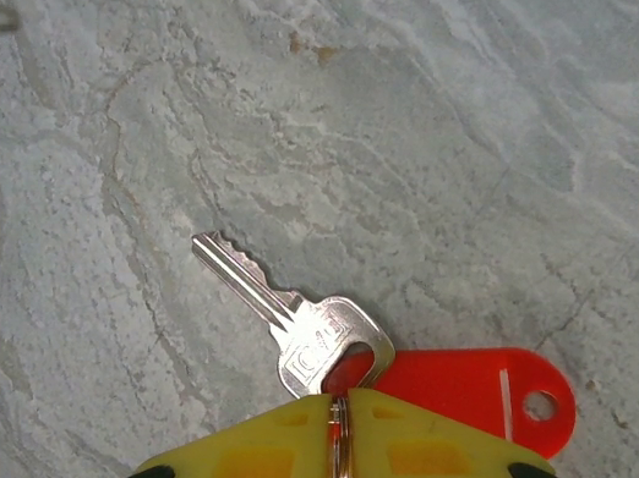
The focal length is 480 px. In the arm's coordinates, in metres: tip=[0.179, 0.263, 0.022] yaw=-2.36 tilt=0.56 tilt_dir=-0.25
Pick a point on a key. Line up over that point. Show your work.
Key: at (291, 313)
Where the gripper would land: (353, 401)
Offset right in the picture ≈ -0.014 m
Offset up in the picture ≈ 0.018 m
Picture right, in the arm's axes = (cos(yaw), sin(yaw)) = (cos(-2.36), sin(-2.36)) = (-0.710, -0.704)
Picture up, in the arm's axes = (-sin(yaw), cos(yaw)) = (0.704, -0.710)
Move = offset right * picture right + offset up * picture up = -0.014 * (-0.710, -0.704) + 0.018 * (0.704, -0.710) = (0.023, -0.003) m
Goal = tip + move = (0.179, 0.263) + (0.023, -0.003) = (0.202, 0.260) m
Distance to move = sqrt(0.023^2 + (-0.003)^2) = 0.023 m
Lined up already (within 0.02 m)? 0.023 >= 0.02, so no
